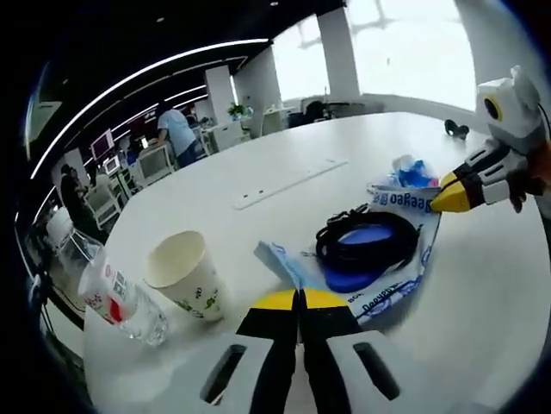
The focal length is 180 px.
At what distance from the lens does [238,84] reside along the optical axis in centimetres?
527.4

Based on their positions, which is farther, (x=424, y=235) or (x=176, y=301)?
(x=424, y=235)

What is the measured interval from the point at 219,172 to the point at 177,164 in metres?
2.018

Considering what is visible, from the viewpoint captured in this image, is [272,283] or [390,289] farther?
[272,283]

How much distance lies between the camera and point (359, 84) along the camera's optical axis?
6.910 ft

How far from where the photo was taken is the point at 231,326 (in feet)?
0.497

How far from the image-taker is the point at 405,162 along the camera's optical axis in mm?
296

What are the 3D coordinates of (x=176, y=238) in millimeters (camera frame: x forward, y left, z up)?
(156, 118, -26)

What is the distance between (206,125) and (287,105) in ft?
8.859

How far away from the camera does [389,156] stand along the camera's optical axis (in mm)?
435

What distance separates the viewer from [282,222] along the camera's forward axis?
0.278 meters

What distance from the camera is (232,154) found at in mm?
691

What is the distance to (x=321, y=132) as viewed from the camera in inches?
29.55

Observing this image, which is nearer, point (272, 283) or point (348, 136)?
point (272, 283)

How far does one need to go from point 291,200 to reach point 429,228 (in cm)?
22.9

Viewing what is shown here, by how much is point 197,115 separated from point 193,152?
3.724 meters

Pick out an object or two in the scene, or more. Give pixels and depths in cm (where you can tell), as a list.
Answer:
- tilted water bottle (116,299)
- black cable coil (368,244)
- paper cup (184,276)
- blue-and-white plastic bag (389,280): 13.9 cm

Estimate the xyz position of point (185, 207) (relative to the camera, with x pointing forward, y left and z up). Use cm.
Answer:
(38.3, 26.1, 1.3)
